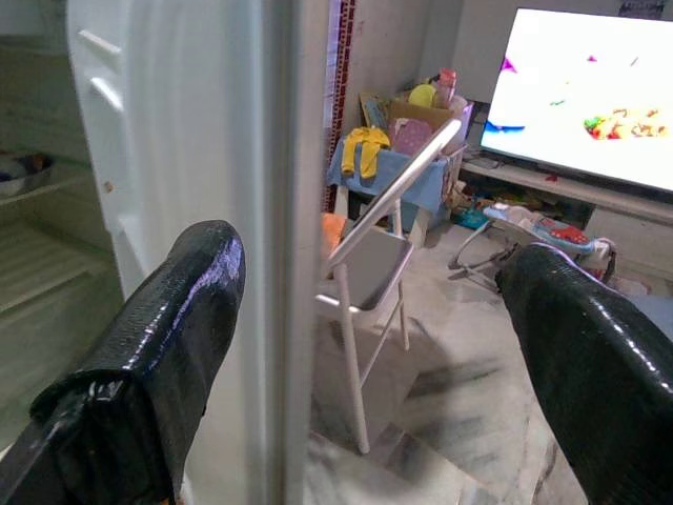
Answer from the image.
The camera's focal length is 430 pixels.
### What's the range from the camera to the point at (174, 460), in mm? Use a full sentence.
The camera sees the point at (174, 460) at a depth of 65 millimetres.

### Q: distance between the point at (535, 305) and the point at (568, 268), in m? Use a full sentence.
A string stretched from the point at (535, 305) to the point at (568, 268) would measure 0.010 metres.

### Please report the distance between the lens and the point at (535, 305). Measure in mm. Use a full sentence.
Measured from the camera, the point at (535, 305) is 86 millimetres away.

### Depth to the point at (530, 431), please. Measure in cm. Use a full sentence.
The point at (530, 431) has a depth from the camera of 113.1 centimetres.

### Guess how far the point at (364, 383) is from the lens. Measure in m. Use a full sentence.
The camera sees the point at (364, 383) at a depth of 1.223 metres.

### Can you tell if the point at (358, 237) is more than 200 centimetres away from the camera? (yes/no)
No

